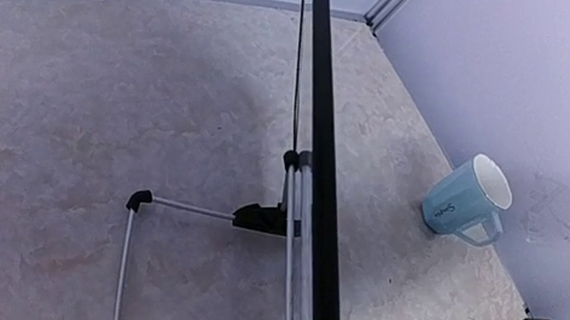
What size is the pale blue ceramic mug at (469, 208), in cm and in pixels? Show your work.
Physical size ~ 12.3 cm
Edges: (437, 233), (507, 180)
Size in the image = sqrt((507 - 437)**2 + (233 - 180)**2) = 88 px
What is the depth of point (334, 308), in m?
0.089
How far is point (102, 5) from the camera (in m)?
0.450
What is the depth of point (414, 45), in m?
0.834
